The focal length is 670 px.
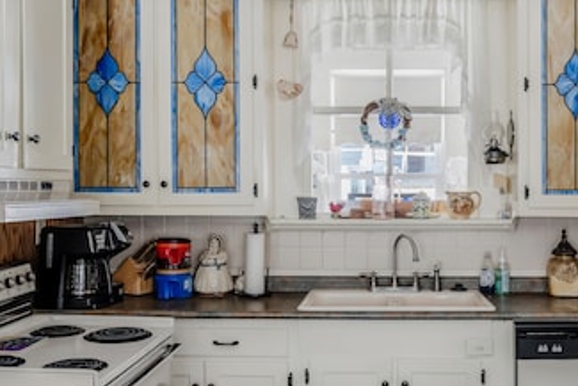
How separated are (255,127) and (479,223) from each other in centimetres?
117

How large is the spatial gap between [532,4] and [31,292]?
256 centimetres

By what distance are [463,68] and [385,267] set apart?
3.61ft

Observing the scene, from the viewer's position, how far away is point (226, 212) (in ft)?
10.6

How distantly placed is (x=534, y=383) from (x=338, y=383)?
83 centimetres

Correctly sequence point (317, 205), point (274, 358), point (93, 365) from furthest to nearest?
point (317, 205) → point (274, 358) → point (93, 365)

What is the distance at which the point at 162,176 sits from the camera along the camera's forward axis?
3.26 meters

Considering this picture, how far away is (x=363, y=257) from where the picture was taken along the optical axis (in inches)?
134

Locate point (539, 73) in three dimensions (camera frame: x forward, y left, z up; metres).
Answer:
(2.95, -1.16, 0.56)

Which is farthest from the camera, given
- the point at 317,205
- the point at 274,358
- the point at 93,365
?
the point at 317,205

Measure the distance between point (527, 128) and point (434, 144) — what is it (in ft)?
1.81

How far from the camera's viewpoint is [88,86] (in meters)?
3.31

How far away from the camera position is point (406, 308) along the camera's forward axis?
9.42 ft

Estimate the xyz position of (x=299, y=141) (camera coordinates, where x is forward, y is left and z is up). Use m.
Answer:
(3.48, -0.06, 0.27)

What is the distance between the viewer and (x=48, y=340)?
8.85ft

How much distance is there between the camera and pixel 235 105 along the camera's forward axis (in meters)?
3.20

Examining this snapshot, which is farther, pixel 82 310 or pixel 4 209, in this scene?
pixel 82 310

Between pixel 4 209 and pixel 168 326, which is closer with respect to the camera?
pixel 4 209

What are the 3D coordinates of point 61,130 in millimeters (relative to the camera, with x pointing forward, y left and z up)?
(2972, 930, 262)

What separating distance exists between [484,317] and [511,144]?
95 cm

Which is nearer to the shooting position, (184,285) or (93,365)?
(93,365)

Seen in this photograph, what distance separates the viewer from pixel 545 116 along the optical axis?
2.96 metres

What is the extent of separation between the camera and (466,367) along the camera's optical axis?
2762mm
